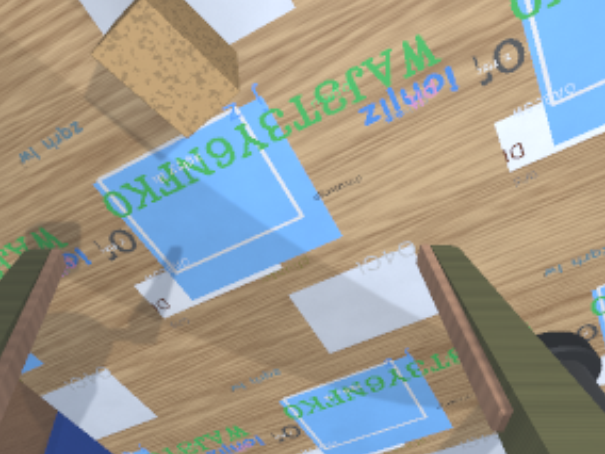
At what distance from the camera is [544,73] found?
0.345 m

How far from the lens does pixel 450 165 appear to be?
382mm

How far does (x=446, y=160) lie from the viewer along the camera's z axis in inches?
14.91

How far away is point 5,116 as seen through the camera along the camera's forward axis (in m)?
0.302

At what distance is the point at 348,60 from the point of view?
12.45 inches

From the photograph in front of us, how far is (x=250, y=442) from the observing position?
58.4 centimetres

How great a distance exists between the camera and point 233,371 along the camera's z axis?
1.653 ft

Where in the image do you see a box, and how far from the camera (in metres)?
[171,58], 0.231 metres

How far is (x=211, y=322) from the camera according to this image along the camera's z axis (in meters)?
0.456
